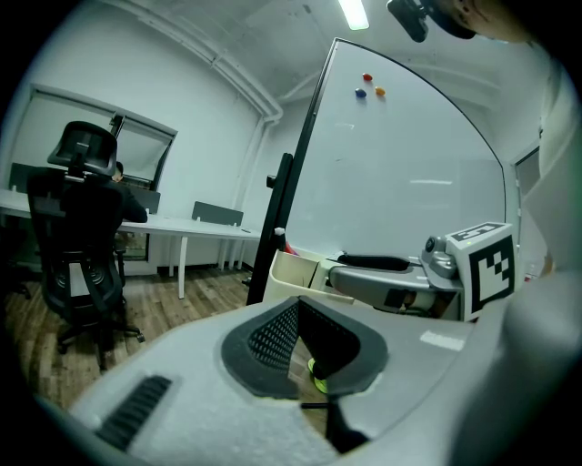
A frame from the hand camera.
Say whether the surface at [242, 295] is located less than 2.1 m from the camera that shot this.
yes
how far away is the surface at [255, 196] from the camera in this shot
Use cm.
It's about 227.2 cm away.
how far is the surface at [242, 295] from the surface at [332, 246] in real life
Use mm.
That's roughly 1755 mm.
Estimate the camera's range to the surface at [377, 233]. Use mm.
Roughly 249 mm from the viewpoint.
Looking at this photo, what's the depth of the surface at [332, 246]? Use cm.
I'd say 25.2 cm.
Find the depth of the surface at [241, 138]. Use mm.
The surface at [241, 138] sits about 1874 mm away.
